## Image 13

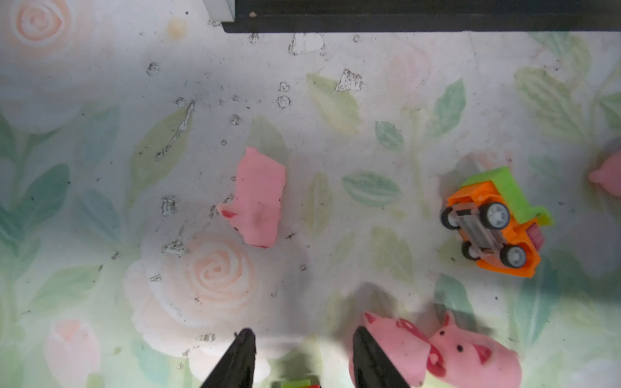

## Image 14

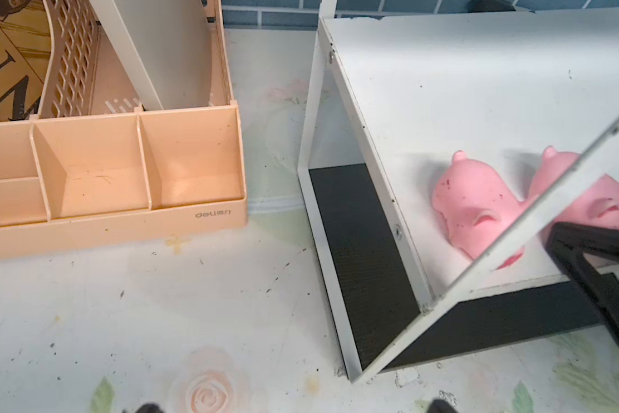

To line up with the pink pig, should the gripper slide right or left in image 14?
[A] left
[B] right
B
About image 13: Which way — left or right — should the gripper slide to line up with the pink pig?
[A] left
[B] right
B
